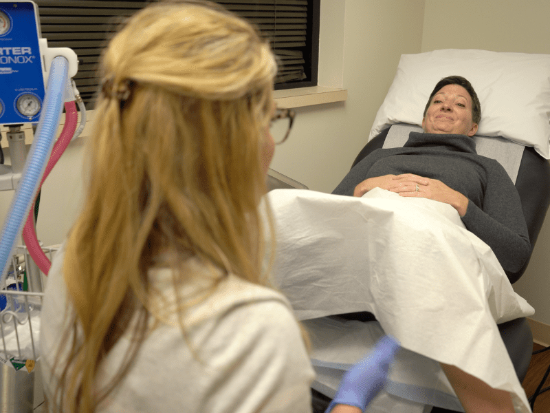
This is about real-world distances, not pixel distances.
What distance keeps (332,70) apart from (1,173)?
5.36 feet

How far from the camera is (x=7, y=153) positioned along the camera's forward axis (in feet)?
4.71

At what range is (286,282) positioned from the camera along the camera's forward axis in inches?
45.0

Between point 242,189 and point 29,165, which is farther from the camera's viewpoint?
point 29,165

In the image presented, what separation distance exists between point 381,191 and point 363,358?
1.62 feet

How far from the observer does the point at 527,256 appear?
1.37 metres

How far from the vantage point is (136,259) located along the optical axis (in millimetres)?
507

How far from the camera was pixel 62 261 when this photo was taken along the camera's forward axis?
23.6 inches

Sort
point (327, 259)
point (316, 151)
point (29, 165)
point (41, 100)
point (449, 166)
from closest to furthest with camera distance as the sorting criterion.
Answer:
point (29, 165)
point (41, 100)
point (327, 259)
point (449, 166)
point (316, 151)

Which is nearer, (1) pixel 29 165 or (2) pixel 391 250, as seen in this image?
(1) pixel 29 165

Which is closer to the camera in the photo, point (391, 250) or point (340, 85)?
point (391, 250)

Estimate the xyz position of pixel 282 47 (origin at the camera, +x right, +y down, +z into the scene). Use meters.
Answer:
(0.04, -0.75, 2.31)

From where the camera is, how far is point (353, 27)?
7.22ft

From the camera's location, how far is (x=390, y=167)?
1666 millimetres

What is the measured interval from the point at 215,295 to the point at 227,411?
12 cm

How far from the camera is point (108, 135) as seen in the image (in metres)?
0.53

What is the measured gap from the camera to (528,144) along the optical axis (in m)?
1.78

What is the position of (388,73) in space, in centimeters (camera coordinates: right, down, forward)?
(58, -67, 247)

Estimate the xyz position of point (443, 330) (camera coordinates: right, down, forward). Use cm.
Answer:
(33, 24, 94)

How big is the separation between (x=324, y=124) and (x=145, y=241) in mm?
1820

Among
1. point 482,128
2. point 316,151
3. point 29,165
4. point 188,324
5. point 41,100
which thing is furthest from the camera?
point 316,151

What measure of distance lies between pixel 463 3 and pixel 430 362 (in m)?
1.83

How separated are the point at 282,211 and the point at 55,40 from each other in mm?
1133
